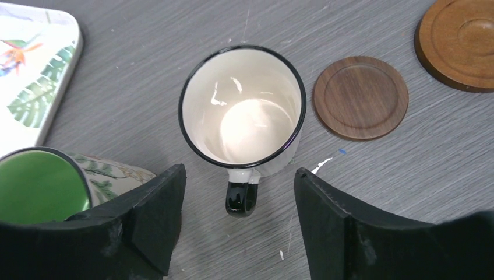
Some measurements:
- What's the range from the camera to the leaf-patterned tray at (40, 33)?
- 34.7 cm
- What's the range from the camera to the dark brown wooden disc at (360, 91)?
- 25.0 cm
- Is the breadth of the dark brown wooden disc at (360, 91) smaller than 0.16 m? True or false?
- true
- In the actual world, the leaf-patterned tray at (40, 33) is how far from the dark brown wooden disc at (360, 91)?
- 42.4 cm
